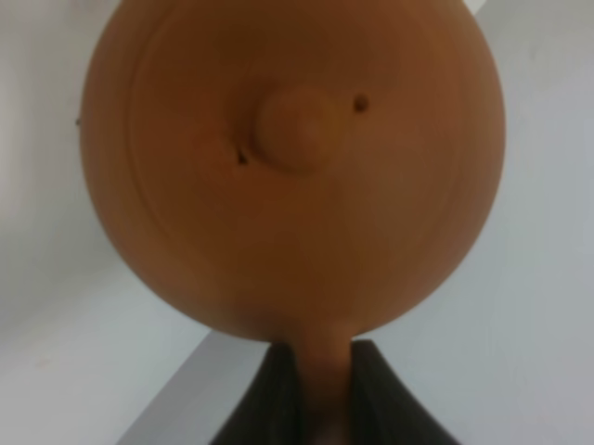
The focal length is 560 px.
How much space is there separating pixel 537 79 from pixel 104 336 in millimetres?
328

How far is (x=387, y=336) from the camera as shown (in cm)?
38.0

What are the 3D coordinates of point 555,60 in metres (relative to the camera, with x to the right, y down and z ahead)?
(0.181, -0.115, 0.393)

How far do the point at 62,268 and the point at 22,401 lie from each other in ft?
0.248

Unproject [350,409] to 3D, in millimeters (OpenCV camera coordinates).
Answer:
(10, 35, 106)

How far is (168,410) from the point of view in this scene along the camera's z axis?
0.386m

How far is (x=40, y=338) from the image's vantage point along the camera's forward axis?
0.228 meters

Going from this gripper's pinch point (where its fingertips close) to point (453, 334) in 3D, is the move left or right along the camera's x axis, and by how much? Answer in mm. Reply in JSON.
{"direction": "right", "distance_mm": 100}

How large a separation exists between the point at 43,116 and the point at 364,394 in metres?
0.127

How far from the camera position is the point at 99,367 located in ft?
0.917

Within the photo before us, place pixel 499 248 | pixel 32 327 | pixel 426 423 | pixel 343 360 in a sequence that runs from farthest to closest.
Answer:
pixel 499 248
pixel 32 327
pixel 343 360
pixel 426 423

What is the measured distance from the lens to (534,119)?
38.9 cm

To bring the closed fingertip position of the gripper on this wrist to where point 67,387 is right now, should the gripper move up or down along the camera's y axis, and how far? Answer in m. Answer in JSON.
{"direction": "down", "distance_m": 0.046}

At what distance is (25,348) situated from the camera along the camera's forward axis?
8.82 inches

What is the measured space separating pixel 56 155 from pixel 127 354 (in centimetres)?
14.8

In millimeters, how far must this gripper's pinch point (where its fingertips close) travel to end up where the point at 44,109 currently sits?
110

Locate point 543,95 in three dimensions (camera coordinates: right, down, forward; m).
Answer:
(0.171, -0.090, 0.390)

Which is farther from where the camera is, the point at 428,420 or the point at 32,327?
the point at 32,327

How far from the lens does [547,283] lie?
37.4 centimetres

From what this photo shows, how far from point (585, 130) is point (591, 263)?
0.294 ft

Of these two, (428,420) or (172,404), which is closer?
(428,420)

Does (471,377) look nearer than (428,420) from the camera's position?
No

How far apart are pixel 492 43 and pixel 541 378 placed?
0.777 ft

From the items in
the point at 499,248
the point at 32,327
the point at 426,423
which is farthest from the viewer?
the point at 499,248

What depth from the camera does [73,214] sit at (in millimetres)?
200

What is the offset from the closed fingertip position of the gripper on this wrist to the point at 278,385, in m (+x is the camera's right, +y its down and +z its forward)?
(-0.007, -0.003, -0.024)

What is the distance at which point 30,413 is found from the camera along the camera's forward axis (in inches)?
10.06
